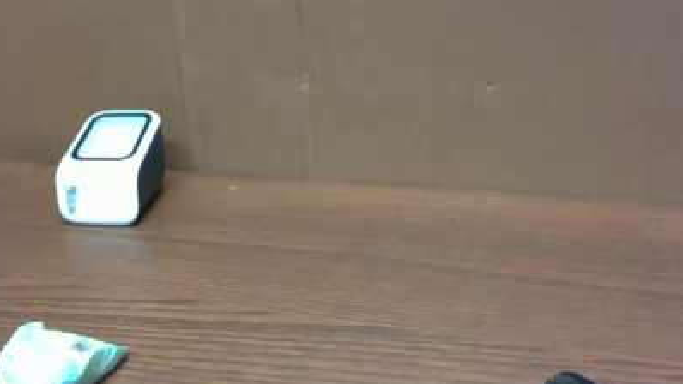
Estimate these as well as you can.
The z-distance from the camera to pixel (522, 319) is 16.6 inches.
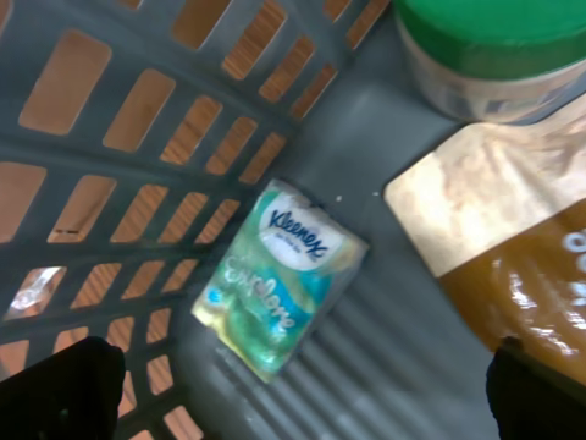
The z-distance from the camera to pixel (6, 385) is 2.7 inches.
